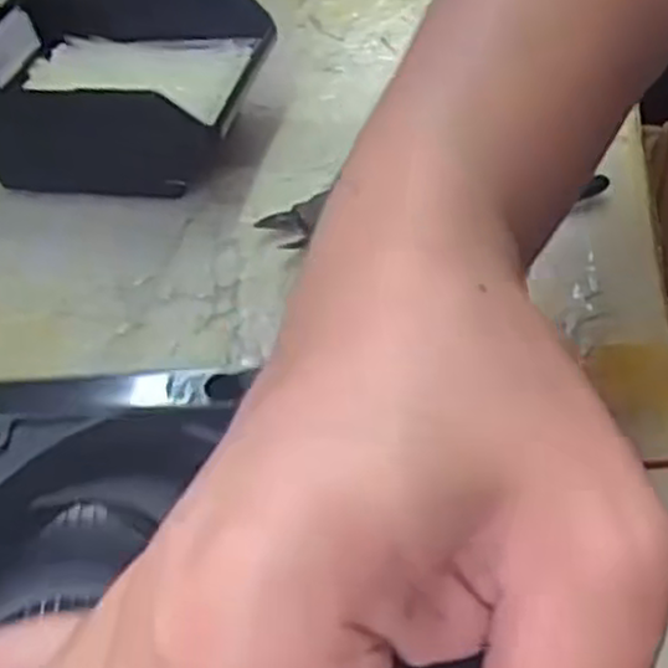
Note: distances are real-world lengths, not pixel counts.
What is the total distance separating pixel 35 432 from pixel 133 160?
9.22 inches

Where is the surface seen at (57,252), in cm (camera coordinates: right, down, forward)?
(-12.2, -3.6, 41.0)

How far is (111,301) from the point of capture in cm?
38.7

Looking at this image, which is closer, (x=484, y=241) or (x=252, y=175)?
(x=484, y=241)

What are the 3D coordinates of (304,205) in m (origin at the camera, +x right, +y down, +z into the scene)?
(-0.013, -0.056, 0.407)

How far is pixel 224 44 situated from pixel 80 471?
0.324m

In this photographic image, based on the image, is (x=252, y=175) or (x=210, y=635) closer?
(x=210, y=635)

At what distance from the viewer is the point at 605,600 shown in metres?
0.125

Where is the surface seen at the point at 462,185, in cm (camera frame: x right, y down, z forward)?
(2.4, -2.8, 17.4)

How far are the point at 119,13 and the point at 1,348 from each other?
20.4cm

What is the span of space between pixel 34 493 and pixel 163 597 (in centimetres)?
9.8

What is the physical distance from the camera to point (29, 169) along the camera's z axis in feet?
1.429

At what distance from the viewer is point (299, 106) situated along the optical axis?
0.494m

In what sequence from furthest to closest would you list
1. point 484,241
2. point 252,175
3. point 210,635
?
point 252,175, point 484,241, point 210,635

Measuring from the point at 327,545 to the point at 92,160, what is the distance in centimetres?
34.6

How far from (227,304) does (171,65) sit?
16.0 centimetres

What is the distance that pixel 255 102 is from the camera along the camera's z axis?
500mm

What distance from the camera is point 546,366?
14.4 centimetres

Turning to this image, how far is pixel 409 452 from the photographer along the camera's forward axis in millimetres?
126

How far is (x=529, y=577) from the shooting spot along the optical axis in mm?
128

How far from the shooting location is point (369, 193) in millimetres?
178

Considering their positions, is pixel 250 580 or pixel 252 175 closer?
pixel 250 580

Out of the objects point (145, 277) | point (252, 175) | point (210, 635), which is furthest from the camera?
point (252, 175)
